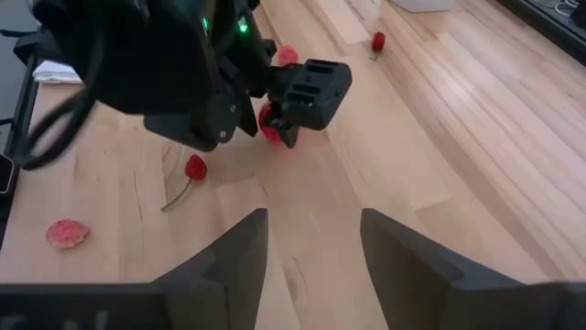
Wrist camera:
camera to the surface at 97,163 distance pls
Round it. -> Roughly 0.33 meters
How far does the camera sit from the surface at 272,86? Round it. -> Roughly 0.24 meters
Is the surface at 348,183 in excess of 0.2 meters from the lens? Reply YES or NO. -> YES
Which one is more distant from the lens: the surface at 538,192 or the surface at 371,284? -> The surface at 538,192
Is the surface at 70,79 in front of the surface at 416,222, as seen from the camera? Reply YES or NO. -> NO
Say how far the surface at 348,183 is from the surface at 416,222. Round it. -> Roughly 0.07 meters
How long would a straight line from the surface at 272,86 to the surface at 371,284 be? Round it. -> Roughly 0.19 meters
